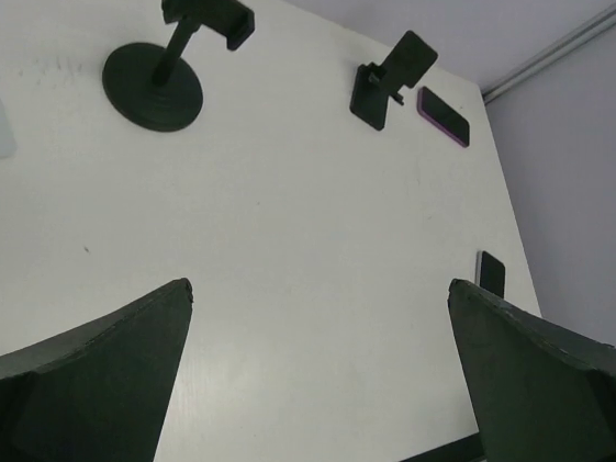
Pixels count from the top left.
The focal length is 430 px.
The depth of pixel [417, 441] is 57 centimeters.
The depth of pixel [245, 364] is 47 centimeters.
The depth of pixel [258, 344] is 49 centimeters.
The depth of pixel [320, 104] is 67 centimeters.
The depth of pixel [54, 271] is 40 centimeters.
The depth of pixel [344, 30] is 76 centimeters.
